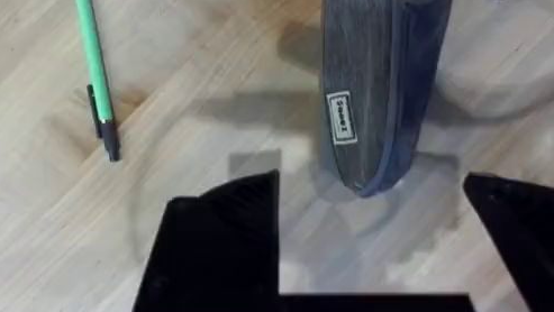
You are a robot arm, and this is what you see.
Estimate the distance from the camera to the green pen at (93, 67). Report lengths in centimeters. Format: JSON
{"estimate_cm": 32.2}

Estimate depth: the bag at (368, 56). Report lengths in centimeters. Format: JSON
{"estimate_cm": 24.9}

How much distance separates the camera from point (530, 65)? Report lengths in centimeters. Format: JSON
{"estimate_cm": 33.2}

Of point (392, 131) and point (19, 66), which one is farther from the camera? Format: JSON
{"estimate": "point (19, 66)"}

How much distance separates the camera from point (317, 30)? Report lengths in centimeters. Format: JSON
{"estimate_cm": 33.0}

